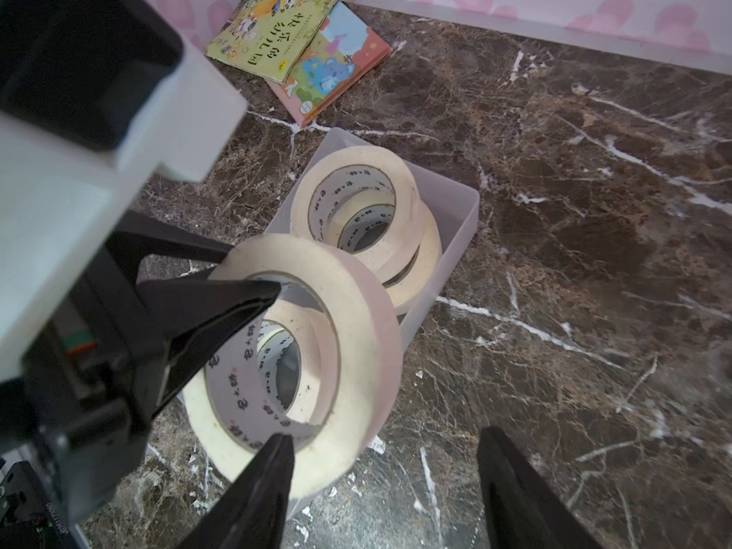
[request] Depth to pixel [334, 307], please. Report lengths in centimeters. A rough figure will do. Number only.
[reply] 13
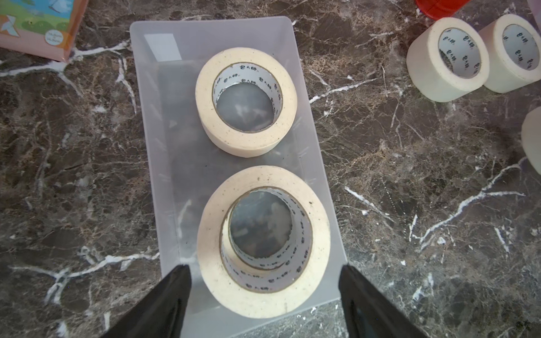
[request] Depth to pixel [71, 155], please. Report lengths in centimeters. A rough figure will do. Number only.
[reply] 21
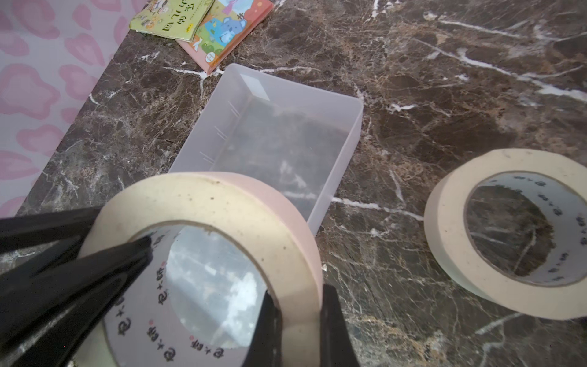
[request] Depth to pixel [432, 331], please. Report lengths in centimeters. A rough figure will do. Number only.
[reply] 18
